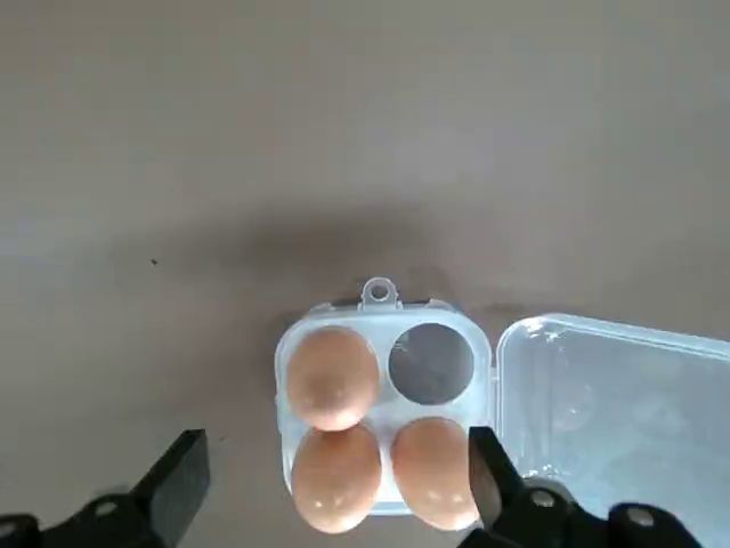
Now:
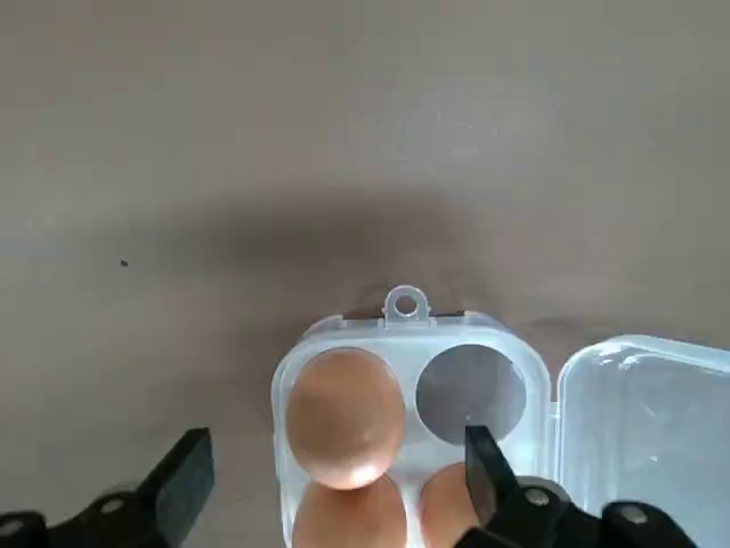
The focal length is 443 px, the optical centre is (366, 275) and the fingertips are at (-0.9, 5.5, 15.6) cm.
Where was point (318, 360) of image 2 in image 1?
[311, 336]
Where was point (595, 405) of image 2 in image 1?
[528, 369]
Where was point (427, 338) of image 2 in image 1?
[396, 318]
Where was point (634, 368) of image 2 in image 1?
[556, 340]
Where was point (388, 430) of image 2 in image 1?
[365, 387]
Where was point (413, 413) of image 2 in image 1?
[386, 378]
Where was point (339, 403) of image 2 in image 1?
[328, 369]
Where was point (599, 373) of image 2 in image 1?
[529, 344]
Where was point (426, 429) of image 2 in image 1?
[396, 390]
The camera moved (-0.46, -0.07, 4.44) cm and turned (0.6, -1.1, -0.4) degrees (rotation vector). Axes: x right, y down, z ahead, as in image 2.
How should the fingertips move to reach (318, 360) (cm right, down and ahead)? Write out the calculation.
In image 1: (311, 336)
Lens distortion: small
Corrected for the turn = (311, 336) rotated by (-0.6, 1.1, 0.4) degrees = (319, 340)
Parallax in y = 340 - 360 = -20 px
Pixels from centre = 340 - 275 = 65 px
Depth = (focal length × move down - pixels from centre × move ahead) / parallax = (443 × (-0.07) - 65 × 4.44) / (-20) = (-31.01 - 288.6) / (-20) = -319.61 / (-20) = 16.0 cm
Right of the camera = (x - centre x) × depth / focal length = (318 - 366) × 16.0 / 443 = -1.7 cm
Down from the camera = (y - centre y) × depth / focal length = (360 - 275) × 16.0 / 443 = 3.1 cm
From the fingertips = (right, down, depth) - fingertips = (-1.7, 3.1, 16.0) - (-0.9, 5.5, 15.6) = (-0.8, -2.4, 0.4) cm
Between the fingers? no
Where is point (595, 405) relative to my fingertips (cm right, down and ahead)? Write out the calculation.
In image 1: (528, 369)
Lens distortion: small
Corrected for the turn = (528, 369) rotated by (-0.6, 1.1, 0.4) degrees = (537, 376)
Parallax in x = 537 - 595 = -58 px
Pixels from centre = 537 - 366 = 171 px
Depth = (focal length × move right - pixels from centre × move ahead) / parallax = (443 × (-0.46) - 171 × 4.44) / (-58) = (-203.78 - 759.24) / (-58) = -963.02 / (-58) = 16.6 cm
Right of the camera = (x - centre x) × depth / focal length = (595 - 366) × 16.6 / 443 = 8.6 cm
Down from the camera = (y - centre y) × depth / focal length = (405 - 275) × 16.6 / 443 = 4.9 cm
From the fingertips = (right, down, depth) - fingertips = (8.6, 4.9, 16.6) - (-0.9, 5.5, 15.6) = (9.5, -0.6, 1.0) cm
Between the fingers? no
